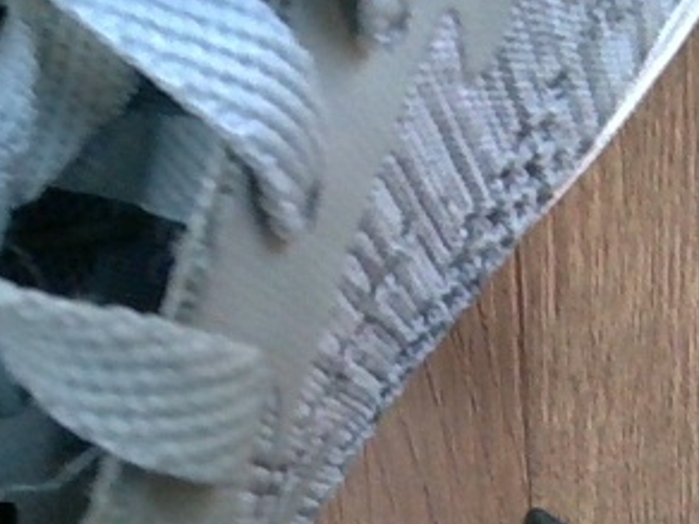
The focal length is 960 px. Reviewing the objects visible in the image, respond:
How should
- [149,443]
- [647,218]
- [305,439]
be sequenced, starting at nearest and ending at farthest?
[149,443] < [305,439] < [647,218]

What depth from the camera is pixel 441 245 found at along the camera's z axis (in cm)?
8.7

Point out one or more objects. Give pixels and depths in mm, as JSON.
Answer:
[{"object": "sneaker", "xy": [460, 144], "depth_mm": 82}]

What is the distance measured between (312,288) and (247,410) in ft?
0.04

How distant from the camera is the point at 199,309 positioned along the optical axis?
6.0cm

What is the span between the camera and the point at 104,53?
6.4 cm

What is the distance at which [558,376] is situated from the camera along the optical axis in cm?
14.9

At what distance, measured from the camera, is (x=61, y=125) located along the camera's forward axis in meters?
0.07

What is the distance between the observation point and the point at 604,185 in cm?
14.3

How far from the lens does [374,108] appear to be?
7.0 cm

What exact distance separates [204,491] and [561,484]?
0.10m

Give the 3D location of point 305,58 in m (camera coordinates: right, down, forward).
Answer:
(-0.003, -0.013, 0.062)

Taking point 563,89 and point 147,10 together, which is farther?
point 563,89

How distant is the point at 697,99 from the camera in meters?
0.14

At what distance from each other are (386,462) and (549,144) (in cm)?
7.4

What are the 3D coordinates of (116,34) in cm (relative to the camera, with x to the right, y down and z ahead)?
(-1.4, -1.4, 5.8)

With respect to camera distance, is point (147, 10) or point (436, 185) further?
point (436, 185)
